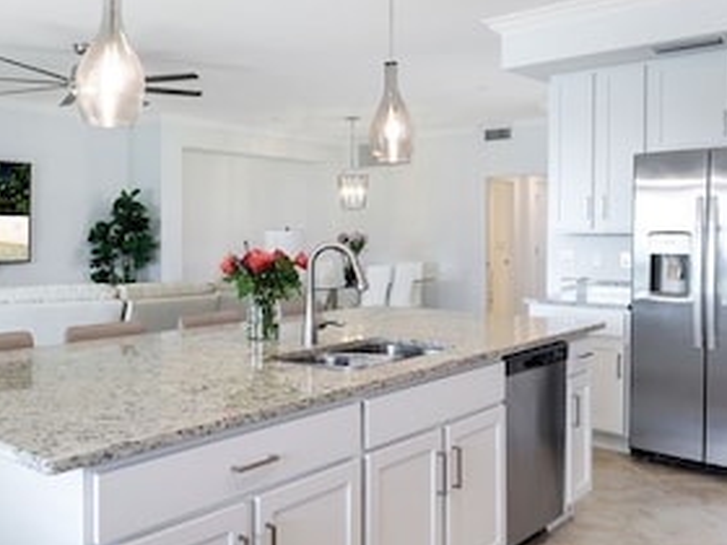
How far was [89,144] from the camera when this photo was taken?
7.79m

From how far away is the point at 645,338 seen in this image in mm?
4583

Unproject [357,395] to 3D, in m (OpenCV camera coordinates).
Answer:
(-0.03, 0.33, 2.09)

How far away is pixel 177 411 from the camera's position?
171 cm

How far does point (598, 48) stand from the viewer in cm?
464

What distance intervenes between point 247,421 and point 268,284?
3.42 feet

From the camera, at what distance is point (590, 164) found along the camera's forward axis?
5.11m

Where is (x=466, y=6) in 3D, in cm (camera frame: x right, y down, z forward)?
(56, -154, 453)

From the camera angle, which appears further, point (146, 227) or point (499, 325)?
point (146, 227)

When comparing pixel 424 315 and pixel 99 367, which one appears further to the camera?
pixel 424 315

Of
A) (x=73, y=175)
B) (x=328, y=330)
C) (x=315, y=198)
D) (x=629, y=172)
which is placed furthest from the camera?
(x=315, y=198)

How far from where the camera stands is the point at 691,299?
174 inches

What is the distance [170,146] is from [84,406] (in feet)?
21.8

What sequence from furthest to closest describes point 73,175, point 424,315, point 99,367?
1. point 73,175
2. point 424,315
3. point 99,367

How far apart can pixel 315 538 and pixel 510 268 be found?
25.9 ft

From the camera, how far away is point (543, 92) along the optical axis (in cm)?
707

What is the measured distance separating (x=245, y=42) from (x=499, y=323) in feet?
9.13

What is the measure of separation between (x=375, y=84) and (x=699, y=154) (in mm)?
3005

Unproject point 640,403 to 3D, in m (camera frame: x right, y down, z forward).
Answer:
(1.52, 0.74, 4.65)

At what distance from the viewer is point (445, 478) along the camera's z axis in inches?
99.8

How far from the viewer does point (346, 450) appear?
6.81 feet

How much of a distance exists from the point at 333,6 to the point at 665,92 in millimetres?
2004

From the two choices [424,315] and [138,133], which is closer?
[424,315]
